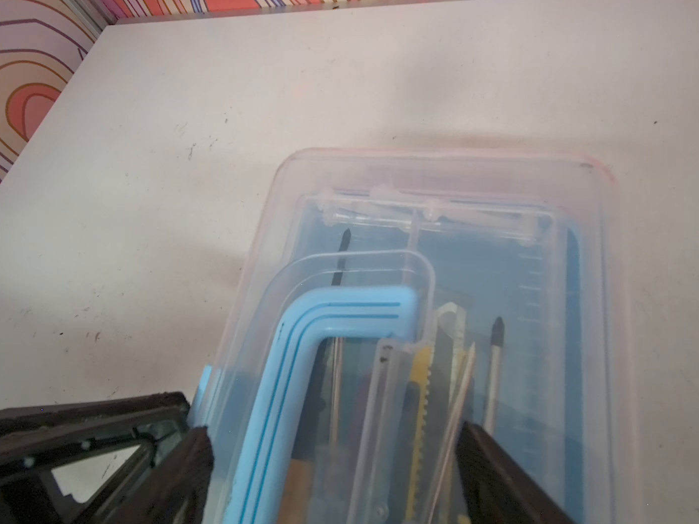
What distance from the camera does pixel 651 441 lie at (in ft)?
0.640

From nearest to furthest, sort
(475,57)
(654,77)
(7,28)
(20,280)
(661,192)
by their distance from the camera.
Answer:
(661,192)
(654,77)
(475,57)
(20,280)
(7,28)

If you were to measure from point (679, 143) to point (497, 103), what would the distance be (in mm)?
125

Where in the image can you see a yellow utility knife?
(423, 370)

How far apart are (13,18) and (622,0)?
765mm

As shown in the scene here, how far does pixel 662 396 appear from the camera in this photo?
0.201 m

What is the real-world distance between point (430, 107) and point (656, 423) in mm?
261

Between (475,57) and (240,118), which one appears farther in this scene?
(240,118)

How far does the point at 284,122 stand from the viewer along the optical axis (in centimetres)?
34.7

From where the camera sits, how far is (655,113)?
260 millimetres

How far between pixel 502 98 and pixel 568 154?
7.3 centimetres

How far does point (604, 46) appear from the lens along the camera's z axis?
11.43 inches

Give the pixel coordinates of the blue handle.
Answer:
(336, 312)

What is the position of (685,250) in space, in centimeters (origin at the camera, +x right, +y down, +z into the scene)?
(20.9, -0.7, 22.4)

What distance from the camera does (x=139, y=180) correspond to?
1.210ft

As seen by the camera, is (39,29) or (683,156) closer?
(683,156)

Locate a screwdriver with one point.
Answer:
(495, 354)

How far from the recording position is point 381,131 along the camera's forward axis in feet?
1.026

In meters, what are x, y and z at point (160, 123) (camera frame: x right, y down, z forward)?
(-0.236, -0.162, 0.398)

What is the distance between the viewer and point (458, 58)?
0.322m

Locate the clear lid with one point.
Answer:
(440, 177)
